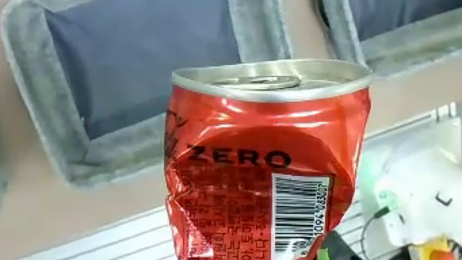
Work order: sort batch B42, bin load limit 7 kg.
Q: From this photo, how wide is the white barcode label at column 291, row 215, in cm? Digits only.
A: 1.3
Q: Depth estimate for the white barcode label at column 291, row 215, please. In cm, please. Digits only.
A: 11.4
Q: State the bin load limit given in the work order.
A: 7 kg
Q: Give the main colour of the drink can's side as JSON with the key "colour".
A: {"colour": "red"}
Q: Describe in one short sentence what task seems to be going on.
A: A crushed drink can is being held up or moved, perhaps for sorting.
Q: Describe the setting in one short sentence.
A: Grey bins with fuzzy-looking rims stand on a beige surface, near a white slatted object.
